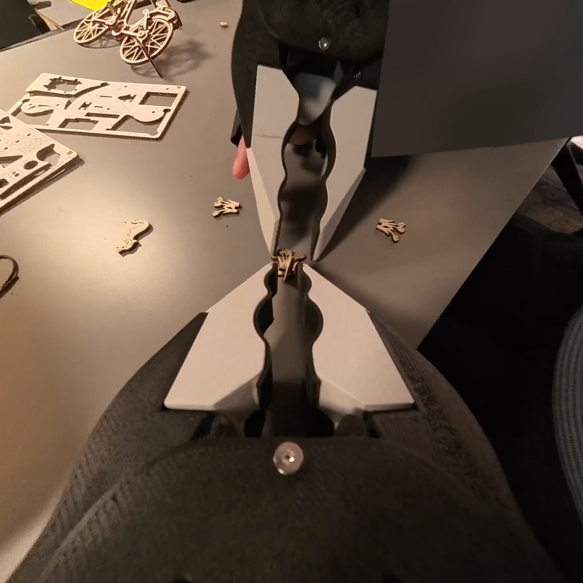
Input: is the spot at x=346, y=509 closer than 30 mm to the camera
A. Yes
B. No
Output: B.
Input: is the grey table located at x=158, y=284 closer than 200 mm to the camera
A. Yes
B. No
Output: A.
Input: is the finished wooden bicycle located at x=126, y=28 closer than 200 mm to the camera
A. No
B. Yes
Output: A.
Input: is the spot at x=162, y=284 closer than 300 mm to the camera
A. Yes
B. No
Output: A.
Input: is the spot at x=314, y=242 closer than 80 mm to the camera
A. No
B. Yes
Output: A.
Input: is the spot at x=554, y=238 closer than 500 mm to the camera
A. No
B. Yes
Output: B.
